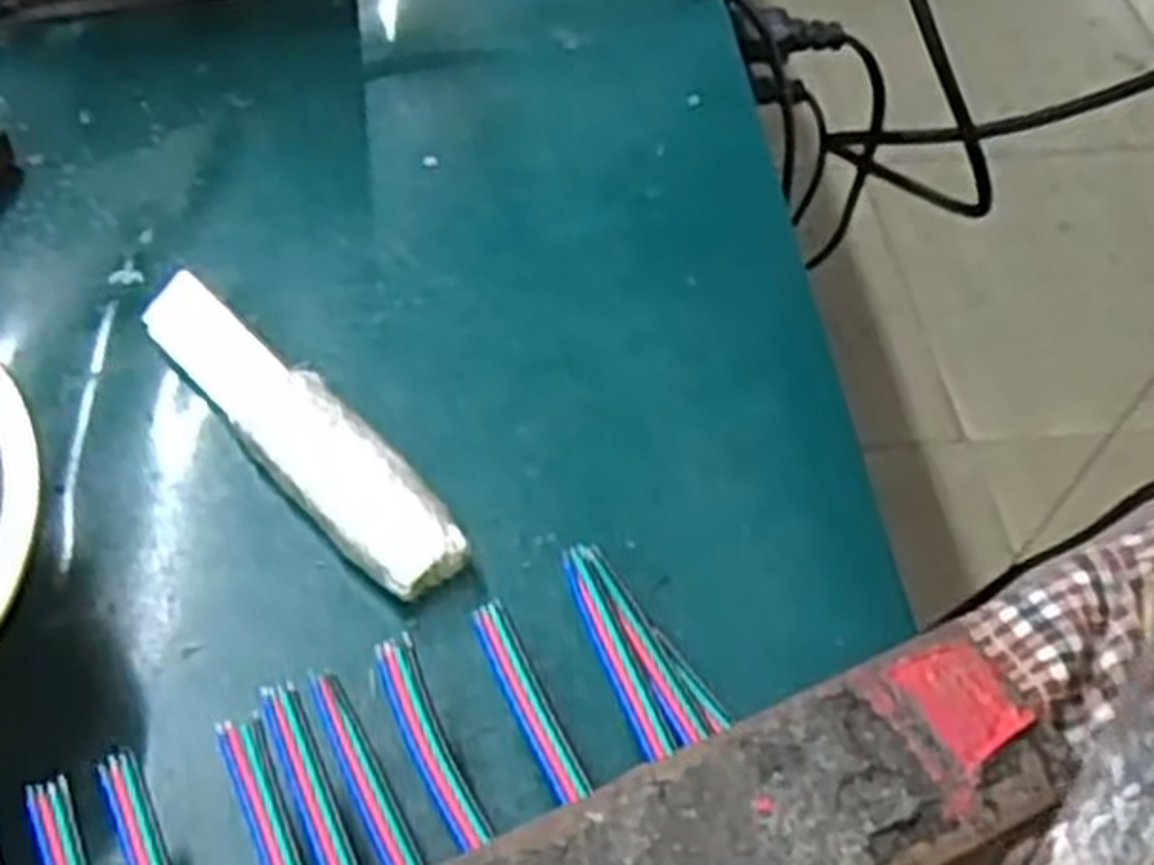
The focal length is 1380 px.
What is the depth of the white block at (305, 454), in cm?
28.9
